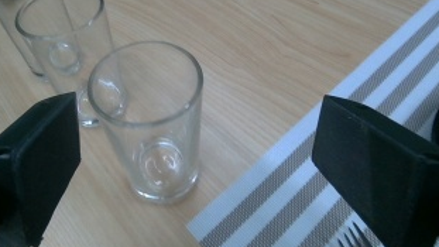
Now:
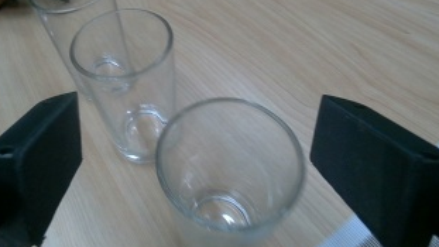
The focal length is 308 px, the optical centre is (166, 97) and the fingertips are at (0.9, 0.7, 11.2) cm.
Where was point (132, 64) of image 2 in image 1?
[79, 43]
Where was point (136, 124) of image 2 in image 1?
[87, 97]
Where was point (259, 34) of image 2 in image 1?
[194, 13]
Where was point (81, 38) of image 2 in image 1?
[25, 11]
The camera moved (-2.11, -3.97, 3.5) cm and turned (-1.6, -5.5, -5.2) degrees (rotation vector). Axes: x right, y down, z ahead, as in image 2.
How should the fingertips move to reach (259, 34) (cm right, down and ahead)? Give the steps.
In image 1: (194, 13)
Lens distortion: small
Without the rotation = (194, 13) rotated by (1.6, 5.5, 5.2) degrees = (233, 7)
Parallax in y = 7 − 34 = -27 px
Pixels from centre = 7 − 97 = -90 px
Depth = (focal length × move down − pixels from centre × move ahead) / parallax = (308 × (-3.97) − (-90) × 3.5) / (-27) = (-1222.76 − (-315)) / (-27) = -907.76 / (-27) = 33.6 cm
Right of the camera = (x − centre x) × depth / focal length = (259 − 166) × 33.6 / 308 = 10.1 cm
Down from the camera = (y − centre y) × depth / focal length = (34 − 97) × 33.6 / 308 = -6.9 cm
Offset = (right, down, depth) − fingertips = (10.1, -6.9, 33.6) − (0.9, 0.7, 11.2) = (9.2, -7.6, 22.4) cm
Between the fingers? no
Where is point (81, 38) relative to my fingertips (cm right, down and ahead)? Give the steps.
In image 1: (25, 11)
Lens distortion: small
Without the rotation = (25, 11) rotated by (1.6, 5.5, 5.2) degrees = (67, -6)
Parallax in y = -6 − 38 = -44 px
Pixels from centre = -6 − 97 = -103 px
Depth = (focal length × move down − pixels from centre × move ahead) / parallax = (308 × (-3.97) − (-103) × 3.5) / (-44) = (-1222.76 − (-360.5)) / (-44) = -862.26 / (-44) = 19.6 cm
Right of the camera = (x − centre x) × depth / focal length = (81 − 166) × 19.6 / 308 = -5.4 cm
Down from the camera = (y − centre y) × depth / focal length = (38 − 97) × 19.6 / 308 = -3.8 cm
Offset = (right, down, depth) − fingertips = (-5.4, -3.8, 19.6) − (0.9, 0.7, 11.2) = (-6.3, -4.5, 8.4) cm
Between the fingers? no
